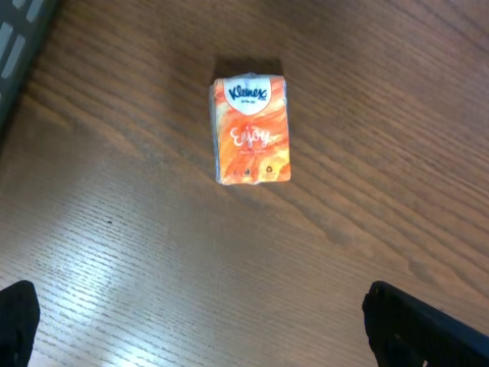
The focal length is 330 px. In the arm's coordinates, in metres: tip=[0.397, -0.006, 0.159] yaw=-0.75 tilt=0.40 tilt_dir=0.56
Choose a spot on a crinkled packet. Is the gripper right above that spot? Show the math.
Crinkled packet: at (249, 96)
Spot straight below the gripper: (174, 212)
Offset right in the picture ≈ 0.051 m
Offset up in the picture ≈ 0.086 m
Picture right, in the arm's axes = (cos(yaw), sin(yaw)) = (cos(-0.75), sin(-0.75)) = (0.732, -0.682)
Picture up, in the arm's axes = (-sin(yaw), cos(yaw)) = (0.682, 0.732)
Move = offset right × picture right + offset up × picture up = 0.051 × (0.732, -0.682) + 0.086 × (0.682, 0.732) = (0.096, 0.028) m
Target = tip + move = (0.397, -0.006) + (0.096, 0.028) = (0.493, 0.022) m
Distance to move = √(0.096² + 0.028²) = 0.100 m
Lined up (within 0.02 m)? 0.100 ≥ 0.02, so no
